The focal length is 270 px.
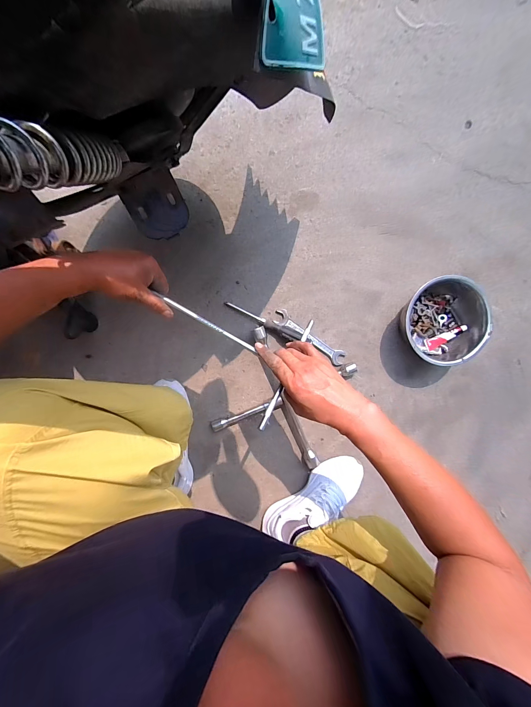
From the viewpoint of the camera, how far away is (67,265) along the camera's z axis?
296 mm

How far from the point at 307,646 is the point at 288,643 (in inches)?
0.54

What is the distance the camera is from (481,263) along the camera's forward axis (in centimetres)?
61.8

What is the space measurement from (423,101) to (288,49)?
1.826 feet

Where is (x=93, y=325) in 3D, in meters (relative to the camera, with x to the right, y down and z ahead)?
(-0.363, -0.059, 0.574)

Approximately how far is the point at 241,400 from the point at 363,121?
0.658 meters

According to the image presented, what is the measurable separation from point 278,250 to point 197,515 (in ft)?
1.697

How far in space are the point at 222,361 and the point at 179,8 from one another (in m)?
0.492

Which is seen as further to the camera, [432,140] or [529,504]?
[529,504]

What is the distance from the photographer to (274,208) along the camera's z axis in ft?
1.923

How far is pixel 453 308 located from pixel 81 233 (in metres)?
0.814

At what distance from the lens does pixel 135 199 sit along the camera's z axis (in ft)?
1.246

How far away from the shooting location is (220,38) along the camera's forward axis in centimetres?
22.5

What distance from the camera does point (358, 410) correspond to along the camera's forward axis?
34.3 cm

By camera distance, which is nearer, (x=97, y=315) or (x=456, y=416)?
(x=97, y=315)

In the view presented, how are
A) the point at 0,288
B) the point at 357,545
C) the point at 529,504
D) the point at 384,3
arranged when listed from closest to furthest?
the point at 0,288 < the point at 357,545 < the point at 384,3 < the point at 529,504

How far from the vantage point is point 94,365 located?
584 mm

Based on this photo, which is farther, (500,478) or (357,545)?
(500,478)

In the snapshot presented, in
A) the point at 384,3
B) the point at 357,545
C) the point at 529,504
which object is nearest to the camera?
the point at 357,545

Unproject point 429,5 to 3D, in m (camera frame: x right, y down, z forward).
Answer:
(0.339, -0.720, 0.562)

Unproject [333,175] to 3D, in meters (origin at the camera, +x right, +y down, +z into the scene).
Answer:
(0.146, -0.381, 0.582)

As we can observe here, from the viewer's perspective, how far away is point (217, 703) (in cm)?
14.1

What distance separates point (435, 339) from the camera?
590 millimetres
